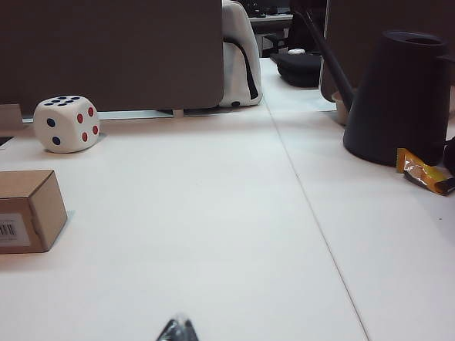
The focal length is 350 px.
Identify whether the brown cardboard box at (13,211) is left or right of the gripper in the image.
Left.
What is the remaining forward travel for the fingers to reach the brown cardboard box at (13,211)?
Approximately 21.5 centimeters.
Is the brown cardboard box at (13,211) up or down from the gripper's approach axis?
Down.
